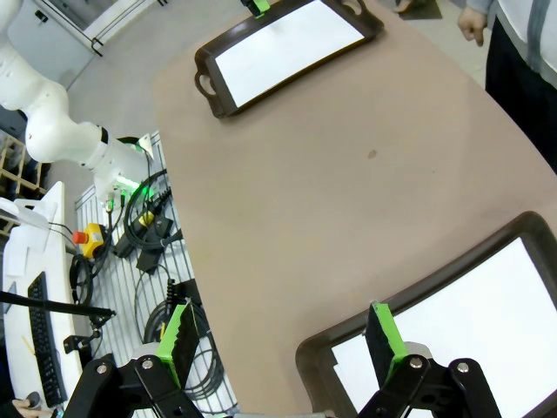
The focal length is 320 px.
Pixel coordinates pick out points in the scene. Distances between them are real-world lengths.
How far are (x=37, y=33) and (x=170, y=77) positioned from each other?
3.932 meters

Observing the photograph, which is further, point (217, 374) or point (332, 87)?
point (217, 374)

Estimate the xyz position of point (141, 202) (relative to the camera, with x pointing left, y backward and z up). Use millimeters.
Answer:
(383, -811, 43)

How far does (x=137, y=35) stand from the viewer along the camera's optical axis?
295.3 centimetres

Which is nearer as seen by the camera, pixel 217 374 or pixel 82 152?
pixel 217 374

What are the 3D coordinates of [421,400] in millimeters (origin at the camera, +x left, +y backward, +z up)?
(-46, -82, -59)

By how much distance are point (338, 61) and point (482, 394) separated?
23.85 inches

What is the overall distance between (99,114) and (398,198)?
10.137ft

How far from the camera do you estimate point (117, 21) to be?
3199 mm

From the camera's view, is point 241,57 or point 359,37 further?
point 241,57

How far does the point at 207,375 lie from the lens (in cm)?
59.9

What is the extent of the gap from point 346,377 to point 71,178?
9.609ft

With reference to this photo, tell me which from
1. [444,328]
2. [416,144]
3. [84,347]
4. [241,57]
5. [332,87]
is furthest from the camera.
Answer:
[84,347]

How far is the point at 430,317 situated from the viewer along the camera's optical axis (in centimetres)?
36.1

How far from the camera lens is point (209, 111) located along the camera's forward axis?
64.3cm

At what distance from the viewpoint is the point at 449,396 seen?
0.260 feet

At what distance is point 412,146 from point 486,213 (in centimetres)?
15.2

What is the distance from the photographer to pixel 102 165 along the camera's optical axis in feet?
2.391

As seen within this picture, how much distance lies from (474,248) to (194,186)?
19.28 inches

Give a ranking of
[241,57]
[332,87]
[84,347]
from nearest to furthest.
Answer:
[332,87], [241,57], [84,347]

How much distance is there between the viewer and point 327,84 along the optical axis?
1.786 ft

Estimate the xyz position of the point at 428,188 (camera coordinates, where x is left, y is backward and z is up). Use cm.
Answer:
(-21.4, -41.9, 4.2)

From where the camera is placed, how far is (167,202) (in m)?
0.802
